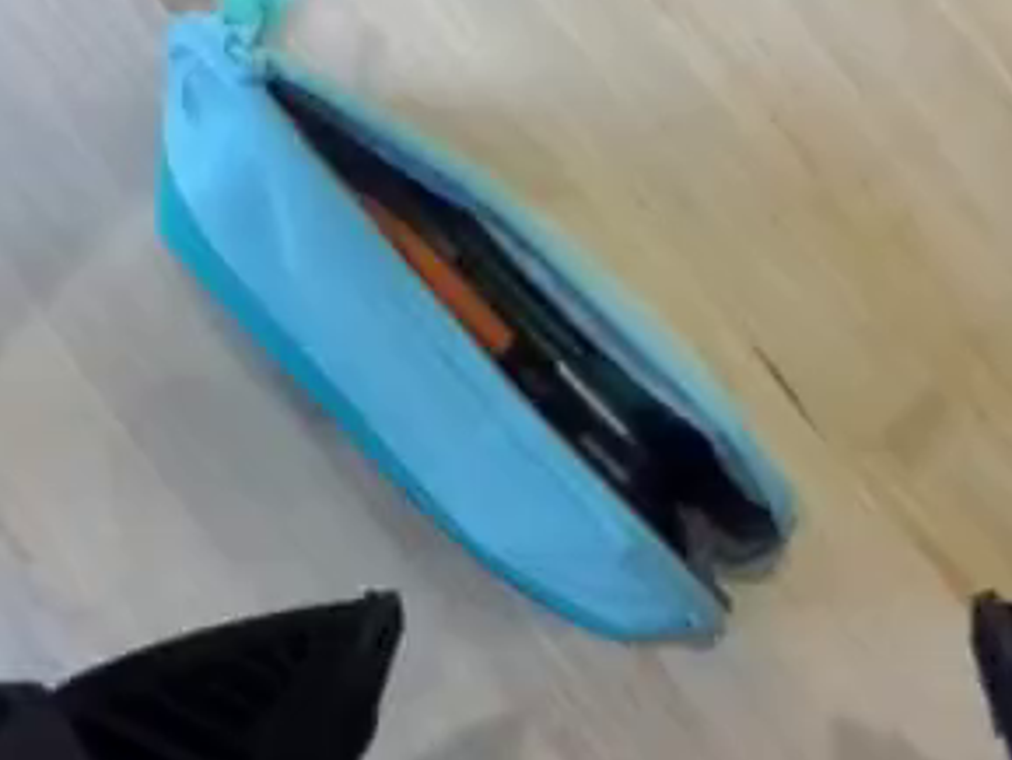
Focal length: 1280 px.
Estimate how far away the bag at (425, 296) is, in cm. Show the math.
True span ≈ 22.3 cm
Edge pixels: (187, 19), (716, 635)
Apparent span = √((716 − 187)² + (635 − 19)²) = 812 px
Depth = focal length × true span / apparent span = 1280 × 22.3 / 812 = 35.2 cm
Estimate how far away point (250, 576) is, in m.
0.404
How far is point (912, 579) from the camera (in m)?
0.431
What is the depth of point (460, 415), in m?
0.351
